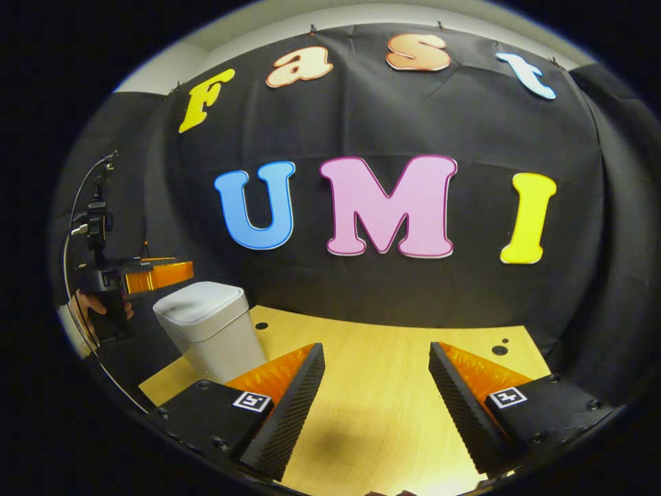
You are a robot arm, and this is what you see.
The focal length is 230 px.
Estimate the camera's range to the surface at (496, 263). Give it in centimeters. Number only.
49.6
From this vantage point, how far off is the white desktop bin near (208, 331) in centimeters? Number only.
38.5
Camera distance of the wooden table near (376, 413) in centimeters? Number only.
35.6
